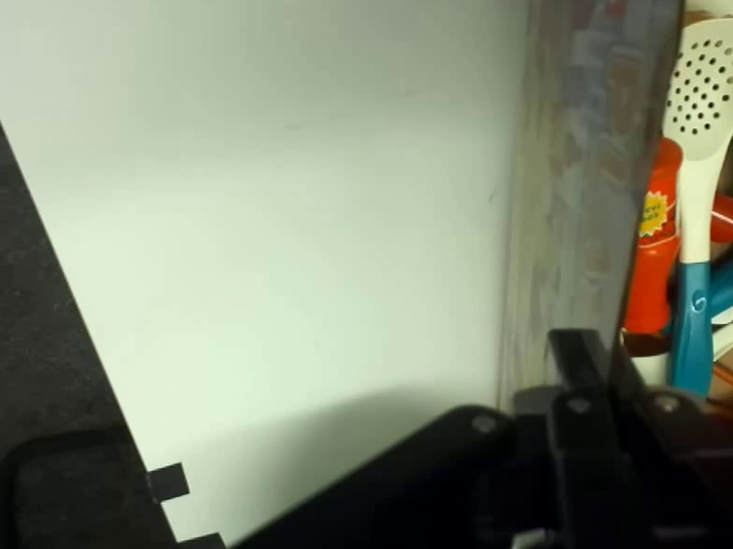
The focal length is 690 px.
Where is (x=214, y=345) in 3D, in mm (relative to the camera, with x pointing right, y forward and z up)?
(-72, 343, -35)

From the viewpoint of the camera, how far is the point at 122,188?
32.8 centimetres

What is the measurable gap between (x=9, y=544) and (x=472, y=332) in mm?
1253

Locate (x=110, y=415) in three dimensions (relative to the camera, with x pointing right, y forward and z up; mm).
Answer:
(-423, 1207, -238)

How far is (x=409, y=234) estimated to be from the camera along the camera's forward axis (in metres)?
0.321

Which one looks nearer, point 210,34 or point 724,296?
point 724,296

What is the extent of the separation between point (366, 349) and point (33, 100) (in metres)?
0.184

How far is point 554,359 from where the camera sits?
0.490ft

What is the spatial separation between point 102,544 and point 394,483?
53.07 inches

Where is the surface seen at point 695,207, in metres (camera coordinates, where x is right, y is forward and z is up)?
(0.134, 0.268, 0.028)

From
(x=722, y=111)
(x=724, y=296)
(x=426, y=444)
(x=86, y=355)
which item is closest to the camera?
(x=426, y=444)

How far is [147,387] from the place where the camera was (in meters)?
0.351

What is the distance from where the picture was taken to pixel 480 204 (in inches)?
12.37

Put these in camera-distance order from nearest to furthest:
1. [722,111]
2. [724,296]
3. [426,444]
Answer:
[426,444] < [722,111] < [724,296]

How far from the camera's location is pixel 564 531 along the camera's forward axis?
0.084 metres

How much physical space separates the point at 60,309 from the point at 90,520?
1.285ft

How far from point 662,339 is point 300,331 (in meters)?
0.168

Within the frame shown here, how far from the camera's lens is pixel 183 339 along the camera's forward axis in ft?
1.128

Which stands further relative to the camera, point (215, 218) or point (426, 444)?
point (215, 218)

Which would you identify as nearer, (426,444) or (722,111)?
(426,444)

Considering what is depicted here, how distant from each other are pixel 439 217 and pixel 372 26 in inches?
3.46

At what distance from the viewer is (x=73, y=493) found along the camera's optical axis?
4.133 ft

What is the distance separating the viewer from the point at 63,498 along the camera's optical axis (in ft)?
4.148
